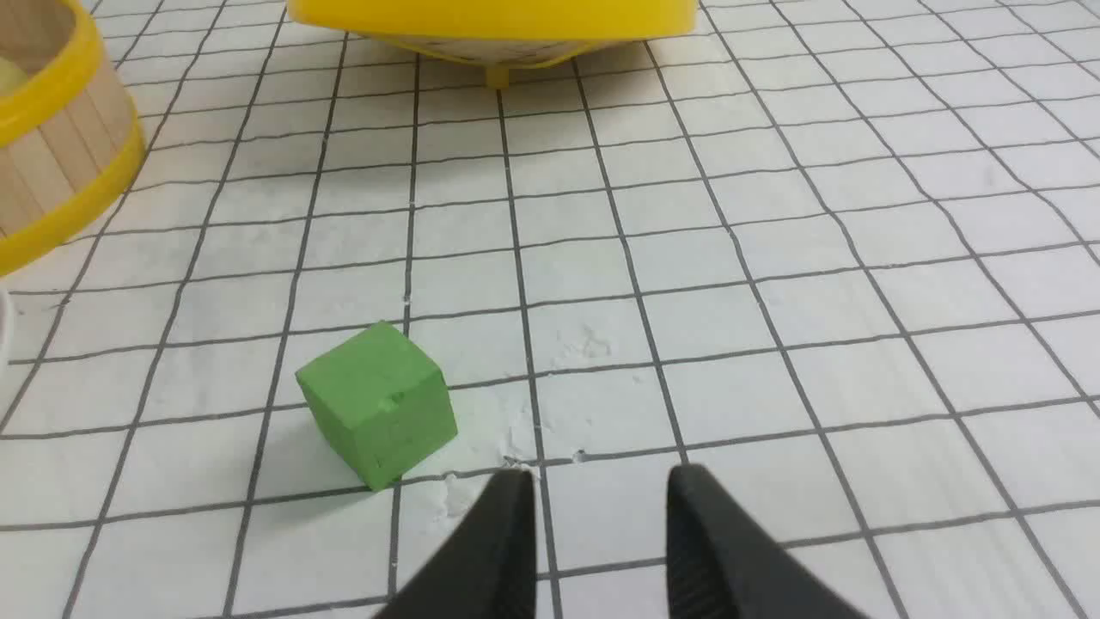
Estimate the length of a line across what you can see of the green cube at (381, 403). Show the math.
Physical size: about 4.8 cm
Endpoints: (343, 341), (419, 463)
Apparent size = sqrt((419 - 343)^2 + (463 - 341)^2) = 144 px
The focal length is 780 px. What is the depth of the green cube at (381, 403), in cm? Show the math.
Distance from the camera = focal length * physical size / apparent size = 780 * 4.8 / 144 = 26.0 cm
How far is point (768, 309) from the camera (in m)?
0.31
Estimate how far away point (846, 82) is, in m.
0.44
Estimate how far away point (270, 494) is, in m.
0.26
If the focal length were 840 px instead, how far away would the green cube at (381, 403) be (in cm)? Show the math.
Distance from the camera = focal length * physical size / apparent size = 840 * 4.8 / 144 = 28.0 cm
